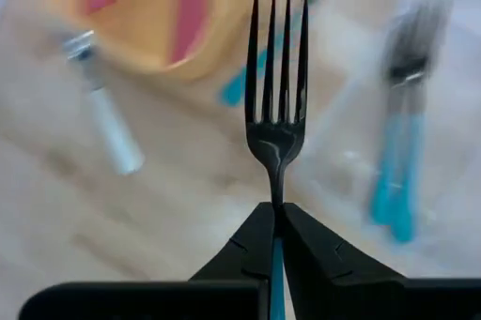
<question>Which direction, right or left, would you tug the white handle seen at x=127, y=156 to get it farther from the middle of the image?
(a) left
(b) right</question>
<answer>a</answer>
<question>To tow the white handle toward the nearer side edge of the picture, do you pull it left?
(a) no
(b) yes</question>
<answer>b</answer>
